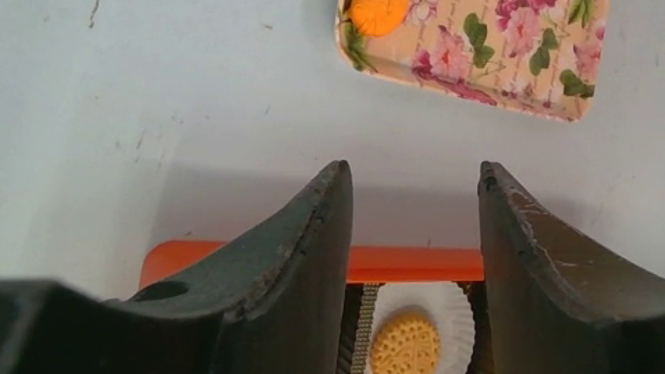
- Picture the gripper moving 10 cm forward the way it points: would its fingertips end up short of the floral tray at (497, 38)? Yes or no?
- Yes.
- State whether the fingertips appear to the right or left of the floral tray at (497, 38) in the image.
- Left.
